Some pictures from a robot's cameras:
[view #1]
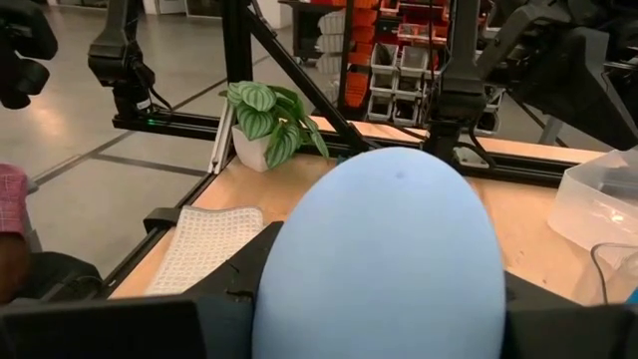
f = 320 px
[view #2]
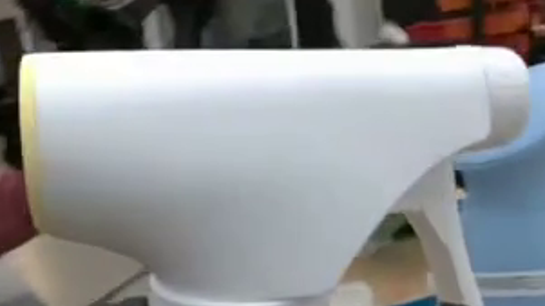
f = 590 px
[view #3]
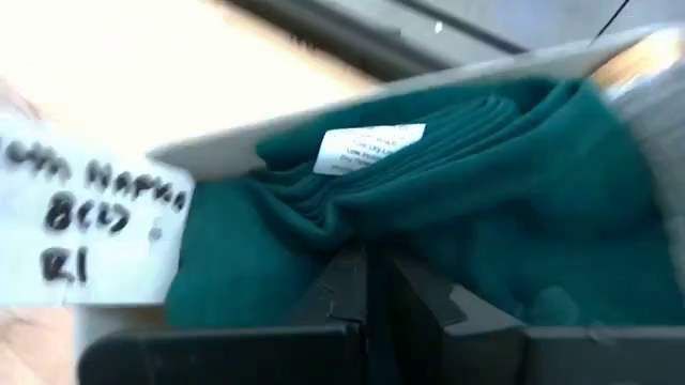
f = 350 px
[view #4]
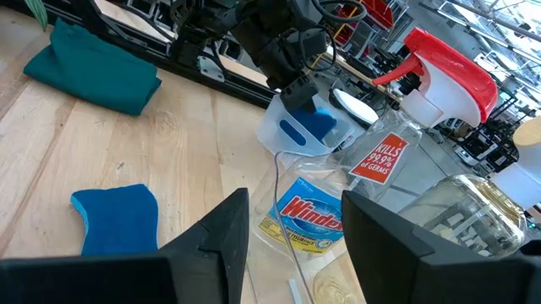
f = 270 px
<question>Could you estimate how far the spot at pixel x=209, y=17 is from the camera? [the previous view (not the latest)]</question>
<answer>Somewhere near 0.222 m.</answer>
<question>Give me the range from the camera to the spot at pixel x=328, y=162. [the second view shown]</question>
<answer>Close to 0.085 m.</answer>
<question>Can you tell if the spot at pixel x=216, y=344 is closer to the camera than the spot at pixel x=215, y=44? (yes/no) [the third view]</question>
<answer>yes</answer>
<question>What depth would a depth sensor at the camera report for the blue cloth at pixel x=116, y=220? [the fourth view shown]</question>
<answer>Roughly 0.243 m from the viewpoint.</answer>
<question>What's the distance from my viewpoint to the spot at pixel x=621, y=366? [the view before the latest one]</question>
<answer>The camera is 0.037 m from the spot at pixel x=621, y=366.</answer>
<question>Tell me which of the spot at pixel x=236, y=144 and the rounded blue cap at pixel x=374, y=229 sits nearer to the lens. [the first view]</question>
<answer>That's the rounded blue cap at pixel x=374, y=229.</answer>
